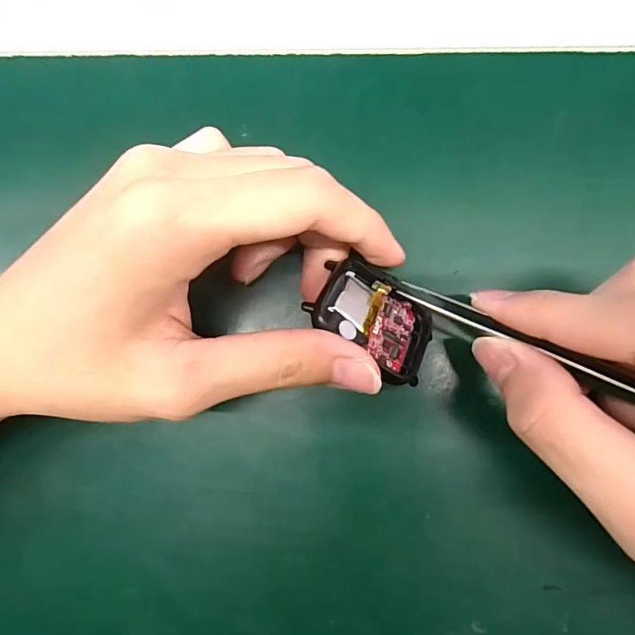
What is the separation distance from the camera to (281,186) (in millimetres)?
132

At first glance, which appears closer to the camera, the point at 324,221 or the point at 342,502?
the point at 324,221

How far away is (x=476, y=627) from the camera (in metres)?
0.176

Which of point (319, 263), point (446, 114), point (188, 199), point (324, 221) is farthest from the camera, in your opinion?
point (446, 114)

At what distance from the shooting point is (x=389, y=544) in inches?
7.09

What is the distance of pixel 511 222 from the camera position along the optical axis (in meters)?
0.189

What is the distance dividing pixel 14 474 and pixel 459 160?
227 millimetres

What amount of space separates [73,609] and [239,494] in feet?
0.282

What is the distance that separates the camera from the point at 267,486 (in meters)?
0.183

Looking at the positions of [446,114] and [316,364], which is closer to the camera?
[316,364]

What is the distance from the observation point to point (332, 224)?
14.5cm

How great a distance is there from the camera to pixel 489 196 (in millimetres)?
190

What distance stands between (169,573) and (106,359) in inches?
4.06

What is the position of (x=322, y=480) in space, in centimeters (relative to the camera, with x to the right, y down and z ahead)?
(0.1, 6.5, 18.4)

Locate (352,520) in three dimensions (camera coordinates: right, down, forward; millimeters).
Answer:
(13, 80, 182)

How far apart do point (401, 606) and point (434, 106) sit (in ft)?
0.651

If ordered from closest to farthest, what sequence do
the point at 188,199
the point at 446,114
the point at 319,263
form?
the point at 188,199, the point at 319,263, the point at 446,114

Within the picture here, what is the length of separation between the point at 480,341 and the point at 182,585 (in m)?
0.148

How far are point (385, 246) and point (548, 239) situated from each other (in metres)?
0.071

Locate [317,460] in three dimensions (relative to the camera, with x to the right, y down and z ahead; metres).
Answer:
(-0.001, 0.058, 0.185)

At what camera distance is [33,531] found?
0.604ft

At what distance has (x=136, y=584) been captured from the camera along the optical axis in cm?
18.1
